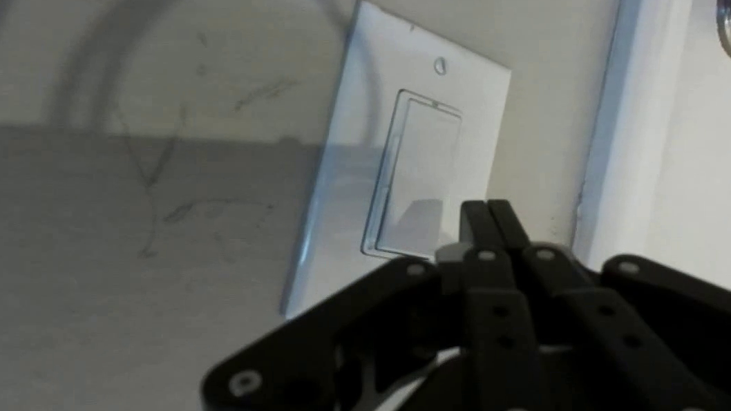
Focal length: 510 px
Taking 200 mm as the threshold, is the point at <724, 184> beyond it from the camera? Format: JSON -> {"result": true}
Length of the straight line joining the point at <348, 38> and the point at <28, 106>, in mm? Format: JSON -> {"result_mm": 105}
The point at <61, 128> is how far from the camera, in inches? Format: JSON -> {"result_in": 6}
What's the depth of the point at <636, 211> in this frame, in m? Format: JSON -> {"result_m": 0.27}
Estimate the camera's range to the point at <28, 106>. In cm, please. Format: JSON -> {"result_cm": 15}
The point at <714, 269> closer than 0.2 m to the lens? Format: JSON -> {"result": false}
